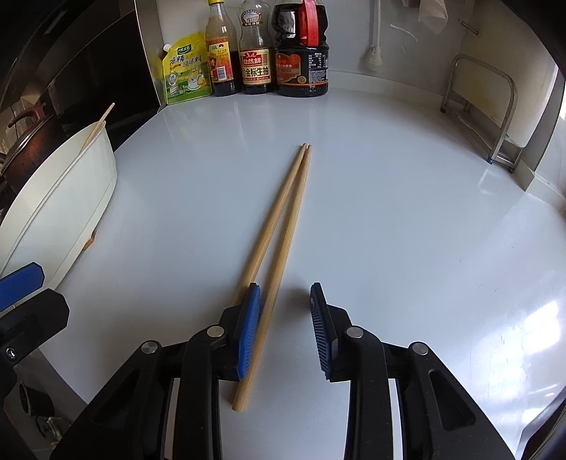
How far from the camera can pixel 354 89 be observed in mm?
372

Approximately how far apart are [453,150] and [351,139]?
0.576 feet

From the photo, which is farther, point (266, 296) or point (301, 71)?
point (301, 71)

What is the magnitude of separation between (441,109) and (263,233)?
20.50 inches

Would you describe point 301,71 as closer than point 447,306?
No

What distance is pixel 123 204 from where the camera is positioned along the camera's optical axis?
19.3cm

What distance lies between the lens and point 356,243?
0.490 ft

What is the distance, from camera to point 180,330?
0.12 meters

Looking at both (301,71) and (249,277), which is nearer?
(249,277)

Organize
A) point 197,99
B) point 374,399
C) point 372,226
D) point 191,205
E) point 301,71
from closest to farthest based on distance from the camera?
1. point 374,399
2. point 372,226
3. point 191,205
4. point 301,71
5. point 197,99

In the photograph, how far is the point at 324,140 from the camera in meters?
0.23

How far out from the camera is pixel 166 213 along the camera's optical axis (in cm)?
17.8

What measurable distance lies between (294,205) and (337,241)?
1.74 inches

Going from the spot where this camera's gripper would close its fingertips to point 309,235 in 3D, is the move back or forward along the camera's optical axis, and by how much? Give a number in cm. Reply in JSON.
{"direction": "forward", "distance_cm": 2.6}

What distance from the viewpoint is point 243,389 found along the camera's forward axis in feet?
0.31

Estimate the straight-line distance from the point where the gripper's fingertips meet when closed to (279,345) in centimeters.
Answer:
2.8

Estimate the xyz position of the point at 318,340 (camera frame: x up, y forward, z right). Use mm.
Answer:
(-45, 91, 16)

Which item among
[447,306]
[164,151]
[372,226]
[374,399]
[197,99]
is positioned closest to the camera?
[374,399]

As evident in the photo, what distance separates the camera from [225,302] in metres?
0.13

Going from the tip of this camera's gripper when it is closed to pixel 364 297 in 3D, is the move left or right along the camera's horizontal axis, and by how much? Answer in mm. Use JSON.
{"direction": "right", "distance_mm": 49}

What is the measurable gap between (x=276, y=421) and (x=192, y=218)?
0.527 ft

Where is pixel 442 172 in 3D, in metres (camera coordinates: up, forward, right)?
(0.083, 0.200, 0.189)

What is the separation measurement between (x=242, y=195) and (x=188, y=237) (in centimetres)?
5.8

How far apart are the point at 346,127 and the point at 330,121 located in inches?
1.08

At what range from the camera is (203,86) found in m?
0.38

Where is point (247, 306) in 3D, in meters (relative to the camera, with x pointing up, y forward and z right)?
(-0.031, 0.099, -0.018)

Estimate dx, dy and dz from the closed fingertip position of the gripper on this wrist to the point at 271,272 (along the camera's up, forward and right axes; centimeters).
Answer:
(1.7, 1.0, -0.9)
